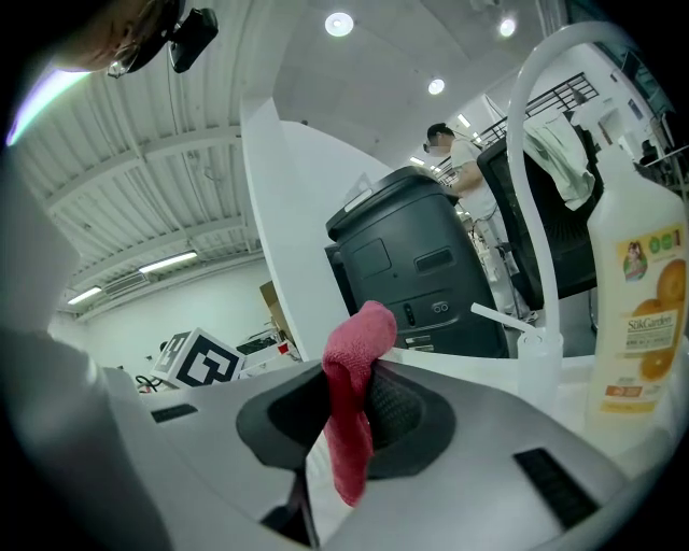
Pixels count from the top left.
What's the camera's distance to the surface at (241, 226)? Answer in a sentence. The estimated depth of the surface at (241, 226) from the camera is 2.678 meters.
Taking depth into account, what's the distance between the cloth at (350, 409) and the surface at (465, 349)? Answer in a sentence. The straight-line distance between the cloth at (350, 409) and the surface at (465, 349) is 0.592 meters.
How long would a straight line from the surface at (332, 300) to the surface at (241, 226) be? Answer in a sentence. Going straight from the surface at (332, 300) to the surface at (241, 226) covers 2.953 meters.
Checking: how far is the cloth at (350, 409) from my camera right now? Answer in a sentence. From the viewpoint of this photo, the cloth at (350, 409) is 0.091 meters away.
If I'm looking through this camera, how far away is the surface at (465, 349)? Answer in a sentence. The distance between the camera and the surface at (465, 349) comes out to 0.480 meters.
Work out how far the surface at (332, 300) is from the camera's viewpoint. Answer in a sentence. The estimated depth of the surface at (332, 300) from the camera is 0.720 meters.
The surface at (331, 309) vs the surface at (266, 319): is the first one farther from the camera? No.
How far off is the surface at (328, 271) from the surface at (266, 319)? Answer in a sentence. Taking depth into account, the surface at (266, 319) and the surface at (328, 271) are 3.775 meters apart.
